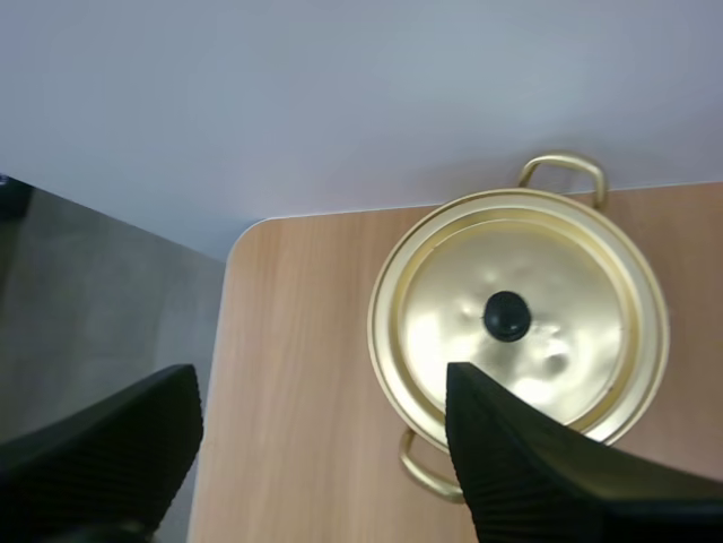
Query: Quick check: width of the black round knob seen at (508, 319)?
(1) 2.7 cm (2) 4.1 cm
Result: (1) 2.7 cm
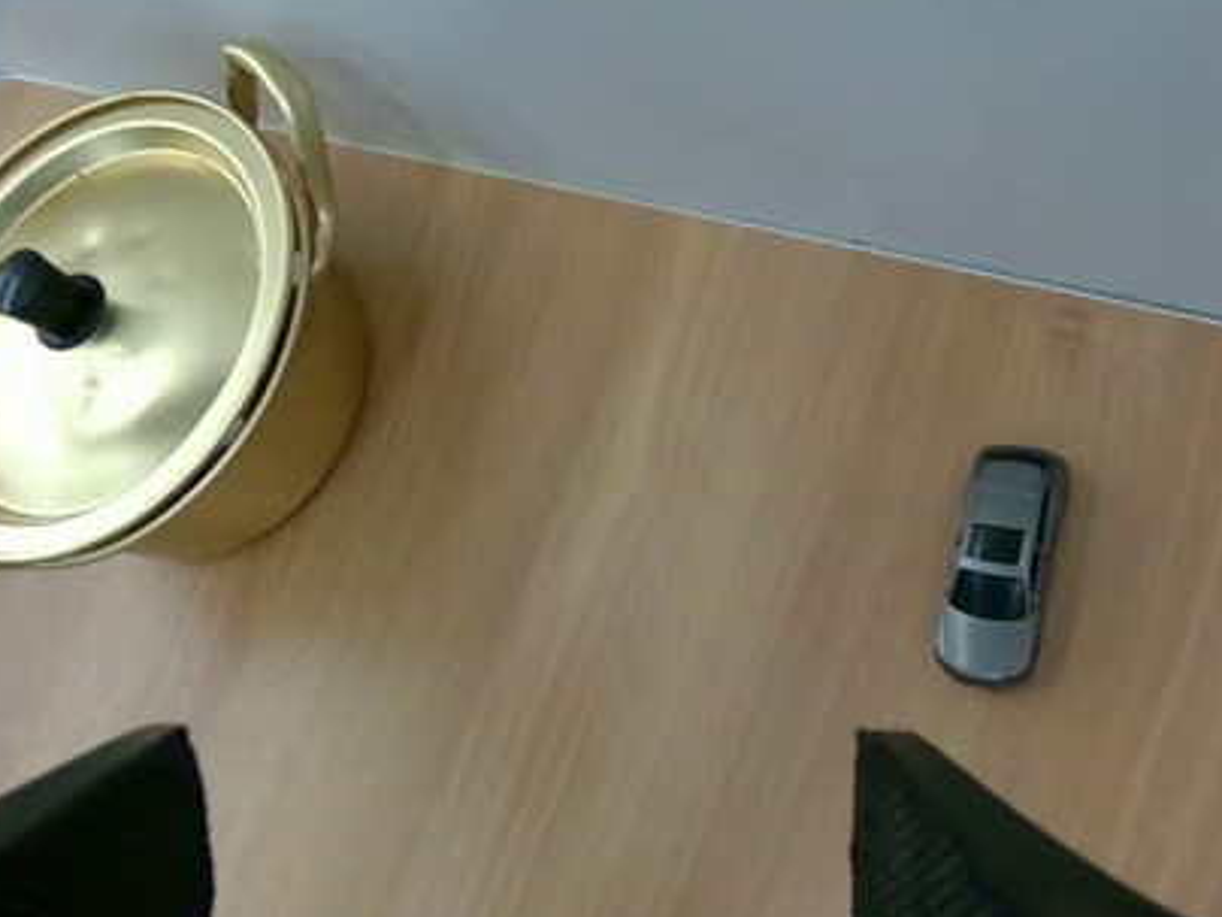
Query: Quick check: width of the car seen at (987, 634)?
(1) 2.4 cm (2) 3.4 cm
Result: (1) 2.4 cm
